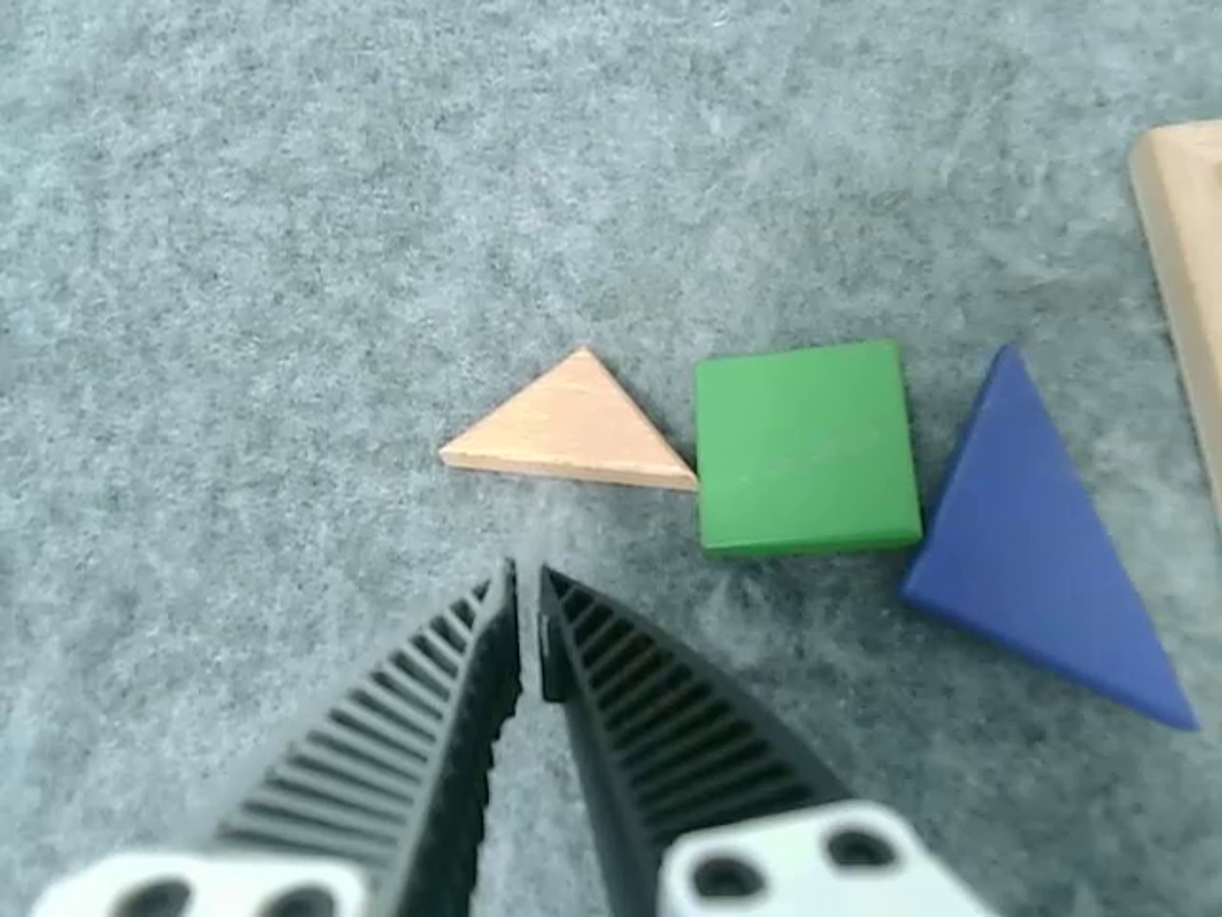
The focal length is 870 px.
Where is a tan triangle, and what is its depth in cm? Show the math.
Position in the image: (573, 432)
Edges: (567, 478), (581, 349)
Apparent span = sqrt((581 - 567)^2 + (478 - 349)^2) = 130 px
Actual span ≈ 2.7 cm
Depth = focal length * actual span / apparent span = 870 * 2.7 / 130 = 18.1 cm
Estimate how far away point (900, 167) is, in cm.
17.8
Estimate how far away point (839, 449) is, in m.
0.151
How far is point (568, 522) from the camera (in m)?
0.170
